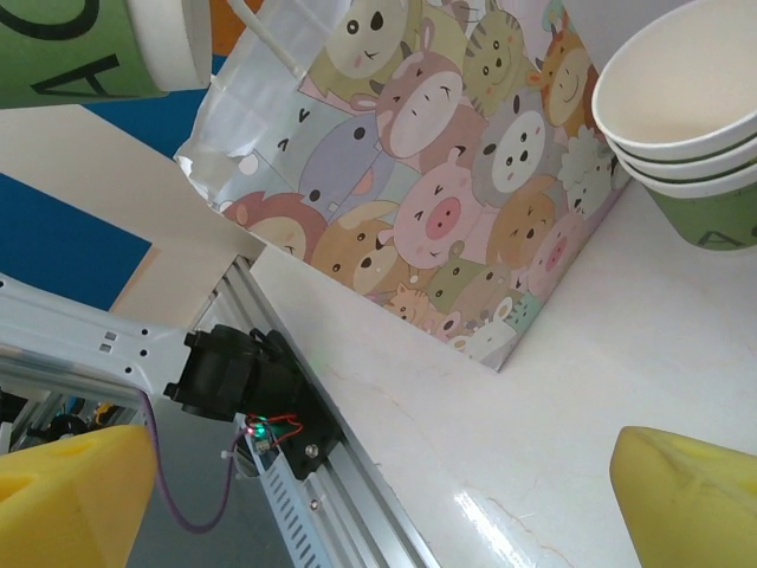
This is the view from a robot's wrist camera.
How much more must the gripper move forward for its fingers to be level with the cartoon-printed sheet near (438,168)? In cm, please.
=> around 18.1 centimetres
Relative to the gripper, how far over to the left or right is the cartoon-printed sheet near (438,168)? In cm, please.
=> 3.0 centimetres right
